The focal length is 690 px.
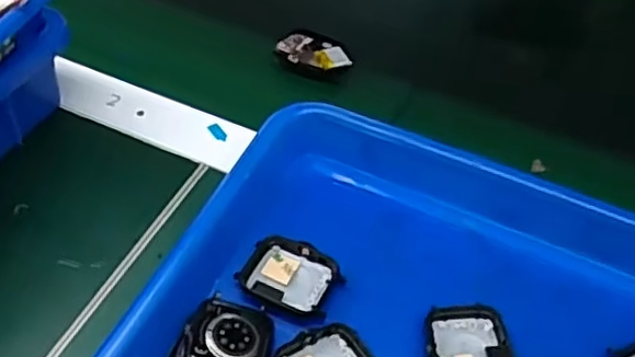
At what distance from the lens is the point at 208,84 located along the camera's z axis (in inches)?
42.75

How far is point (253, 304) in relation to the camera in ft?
1.069

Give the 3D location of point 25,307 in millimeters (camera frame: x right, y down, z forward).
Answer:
(-196, 86, 457)

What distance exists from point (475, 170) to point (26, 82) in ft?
0.842

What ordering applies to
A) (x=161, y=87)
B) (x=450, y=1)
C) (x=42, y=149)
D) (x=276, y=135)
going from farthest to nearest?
1. (x=450, y=1)
2. (x=161, y=87)
3. (x=42, y=149)
4. (x=276, y=135)

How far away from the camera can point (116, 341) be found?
0.952ft

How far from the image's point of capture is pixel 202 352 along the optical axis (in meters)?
0.293

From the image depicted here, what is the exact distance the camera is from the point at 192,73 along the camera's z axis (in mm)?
1077

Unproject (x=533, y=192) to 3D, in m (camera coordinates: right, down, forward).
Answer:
(0.121, 0.008, 0.392)

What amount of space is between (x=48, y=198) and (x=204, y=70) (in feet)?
2.190

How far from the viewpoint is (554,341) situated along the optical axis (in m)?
0.332

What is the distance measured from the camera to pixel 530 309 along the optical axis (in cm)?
34.6

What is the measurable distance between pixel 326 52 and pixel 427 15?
80.4 cm

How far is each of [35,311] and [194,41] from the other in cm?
70.9

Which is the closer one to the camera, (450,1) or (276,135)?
(276,135)

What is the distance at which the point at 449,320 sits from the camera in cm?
32.9

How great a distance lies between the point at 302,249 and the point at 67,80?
0.197 meters

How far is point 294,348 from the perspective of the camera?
307mm

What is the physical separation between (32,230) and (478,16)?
94.8 centimetres

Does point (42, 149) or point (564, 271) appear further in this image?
point (42, 149)

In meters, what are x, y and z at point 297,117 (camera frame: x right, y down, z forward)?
(-0.011, -0.033, 0.376)

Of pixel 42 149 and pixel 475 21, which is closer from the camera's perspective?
pixel 42 149

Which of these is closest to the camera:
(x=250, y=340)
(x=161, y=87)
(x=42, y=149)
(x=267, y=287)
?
(x=250, y=340)
